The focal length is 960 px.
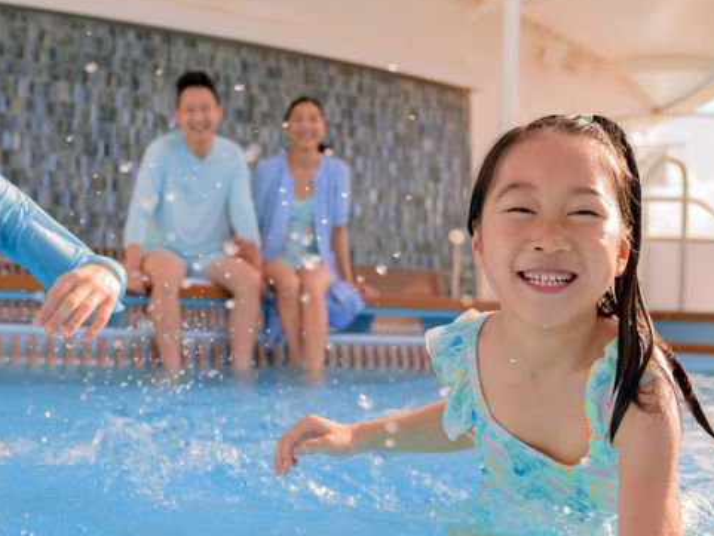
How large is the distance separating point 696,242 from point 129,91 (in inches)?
268

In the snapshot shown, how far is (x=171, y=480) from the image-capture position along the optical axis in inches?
95.2

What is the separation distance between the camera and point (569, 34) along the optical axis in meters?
12.7

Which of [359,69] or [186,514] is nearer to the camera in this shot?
[186,514]

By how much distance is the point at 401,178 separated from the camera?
434 inches

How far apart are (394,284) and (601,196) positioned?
8.88 meters

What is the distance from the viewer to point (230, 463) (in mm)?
2684

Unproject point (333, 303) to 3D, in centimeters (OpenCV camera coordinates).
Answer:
(-15, 23, 612)

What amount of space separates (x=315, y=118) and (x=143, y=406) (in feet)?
8.59

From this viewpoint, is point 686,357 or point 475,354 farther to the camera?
point 686,357

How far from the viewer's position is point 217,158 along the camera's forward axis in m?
5.84

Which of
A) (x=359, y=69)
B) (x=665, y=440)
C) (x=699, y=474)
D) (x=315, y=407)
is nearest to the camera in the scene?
(x=665, y=440)

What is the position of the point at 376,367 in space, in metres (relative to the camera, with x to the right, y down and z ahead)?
(0.12, 0.64, 6.17)

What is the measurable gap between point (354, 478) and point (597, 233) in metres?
1.33

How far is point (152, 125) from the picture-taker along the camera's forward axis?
9.45 metres

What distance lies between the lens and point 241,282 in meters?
5.65

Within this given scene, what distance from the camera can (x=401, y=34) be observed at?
11138 mm

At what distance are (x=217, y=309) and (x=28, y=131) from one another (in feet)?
13.5

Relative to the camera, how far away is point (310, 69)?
34.1ft

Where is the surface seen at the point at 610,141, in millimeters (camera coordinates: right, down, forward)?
(412, -205, 1585)

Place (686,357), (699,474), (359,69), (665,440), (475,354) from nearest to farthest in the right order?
(665,440) < (475,354) < (699,474) < (686,357) < (359,69)

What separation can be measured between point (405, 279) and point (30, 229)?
8343 mm
